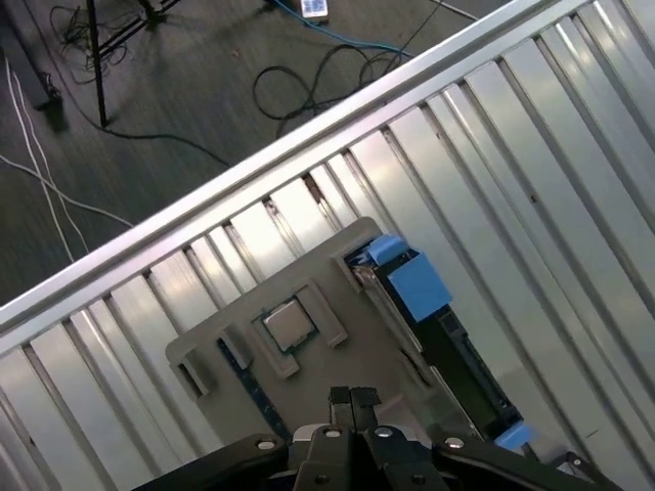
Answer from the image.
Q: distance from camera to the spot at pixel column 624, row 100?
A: ~35.6 cm.
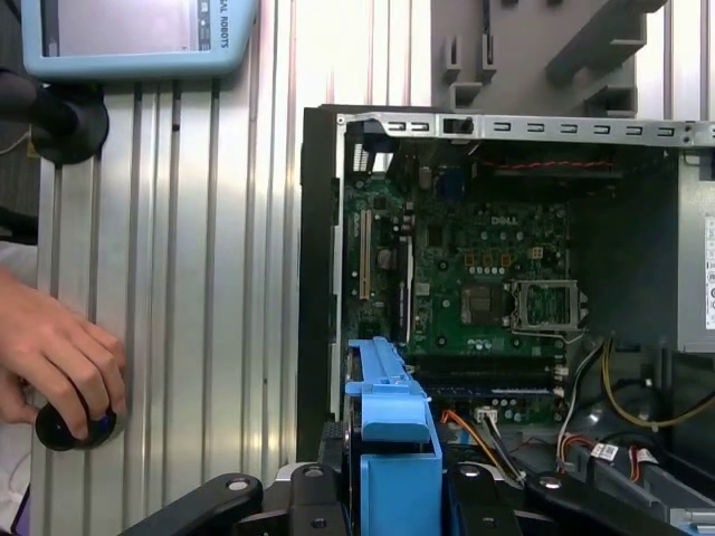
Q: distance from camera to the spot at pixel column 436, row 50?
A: ~45.7 cm.
